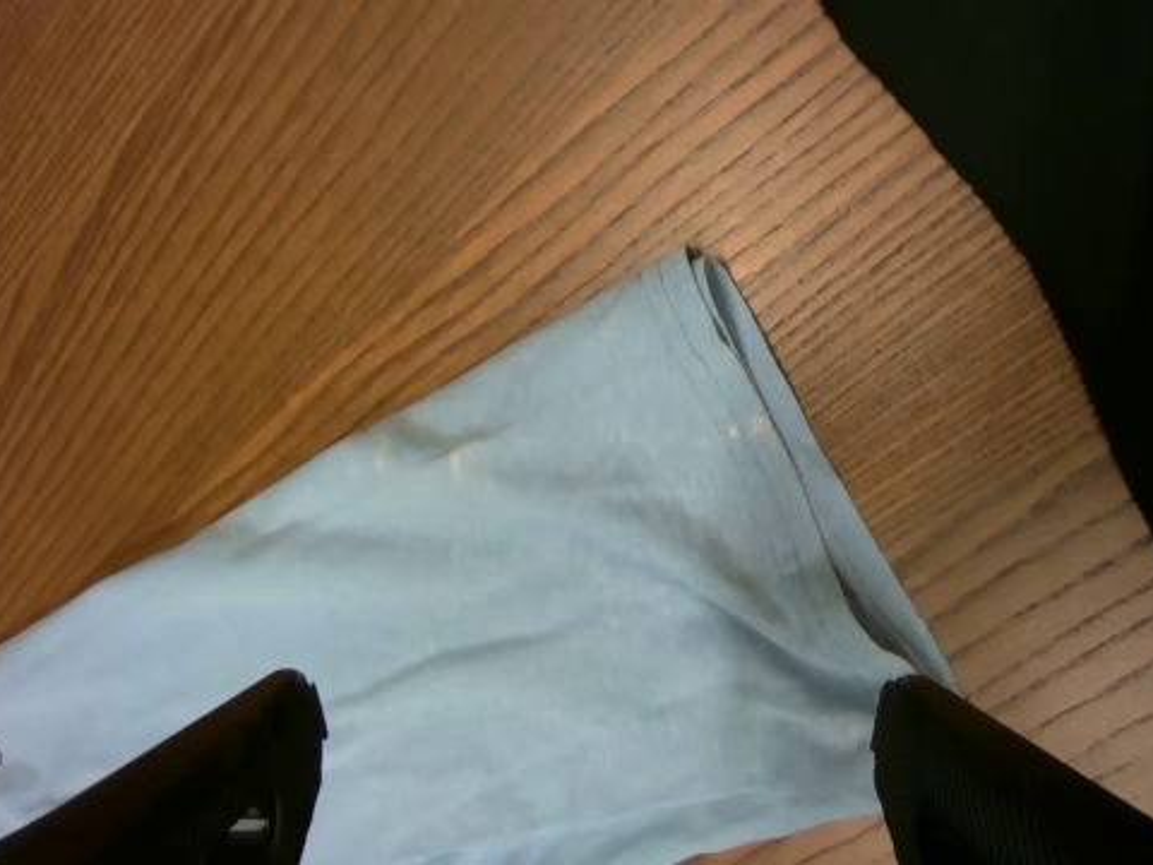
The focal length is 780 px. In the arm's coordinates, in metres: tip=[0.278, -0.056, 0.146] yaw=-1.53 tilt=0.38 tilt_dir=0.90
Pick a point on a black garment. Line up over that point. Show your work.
Black garment: at (1149, 123)
Where the gripper would land: (744, 461)
Gap right in the image ~ 0.095 m
Gap up in the image ~ 0.091 m
Image right, in the arm's axes = (cos(yaw), sin(yaw)) = (cos(-1.53), sin(-1.53)) = (0.041, -0.999)
Image up, in the arm's axes = (-sin(yaw), cos(yaw)) = (0.999, 0.041)
Move = gap right * image right + gap up * image up = 0.095 * (0.041, -0.999) + 0.091 * (0.999, 0.041) = (0.095, -0.091) m
Target = tip + move = (0.278, -0.056) + (0.095, -0.091) = (0.373, -0.147) m
Distance to move = sqrt(0.095**2 + (-0.091)**2) = 0.132 m
Lined up already (within 0.02 m)? 0.132 >= 0.02, so no
